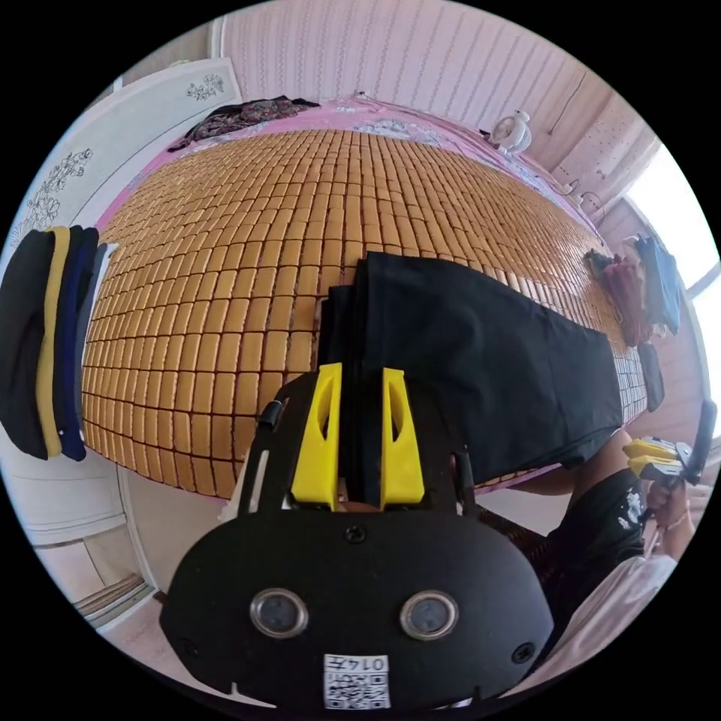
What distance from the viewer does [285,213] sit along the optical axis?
253mm

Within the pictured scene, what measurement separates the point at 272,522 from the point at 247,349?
0.612 ft

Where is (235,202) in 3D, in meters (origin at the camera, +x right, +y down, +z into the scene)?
(-0.219, -0.285, 0.255)

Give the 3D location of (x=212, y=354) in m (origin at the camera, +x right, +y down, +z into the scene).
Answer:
(-0.159, -0.015, 0.190)

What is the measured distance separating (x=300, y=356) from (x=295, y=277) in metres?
0.097

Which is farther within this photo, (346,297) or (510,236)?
(510,236)

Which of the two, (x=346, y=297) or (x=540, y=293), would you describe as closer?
(x=346, y=297)

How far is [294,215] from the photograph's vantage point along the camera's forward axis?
0.255m

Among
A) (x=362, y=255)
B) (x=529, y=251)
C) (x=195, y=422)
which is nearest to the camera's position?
(x=195, y=422)

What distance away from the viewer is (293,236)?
240 mm

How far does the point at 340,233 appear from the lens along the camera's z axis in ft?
0.821

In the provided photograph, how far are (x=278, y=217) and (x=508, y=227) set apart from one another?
1.570ft

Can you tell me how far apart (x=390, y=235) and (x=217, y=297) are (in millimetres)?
242

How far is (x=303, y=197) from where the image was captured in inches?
10.63

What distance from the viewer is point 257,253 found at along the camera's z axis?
0.227 metres

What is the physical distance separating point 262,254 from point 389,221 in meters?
0.191

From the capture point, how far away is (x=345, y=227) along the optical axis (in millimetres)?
257

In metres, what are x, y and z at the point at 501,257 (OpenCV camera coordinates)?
(0.255, -0.204, 0.307)

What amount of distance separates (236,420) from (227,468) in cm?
4.8

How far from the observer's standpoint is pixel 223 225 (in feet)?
0.774

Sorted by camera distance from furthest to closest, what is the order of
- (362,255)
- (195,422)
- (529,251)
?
1. (529,251)
2. (362,255)
3. (195,422)

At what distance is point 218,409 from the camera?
0.582ft

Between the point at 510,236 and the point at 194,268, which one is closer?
the point at 194,268
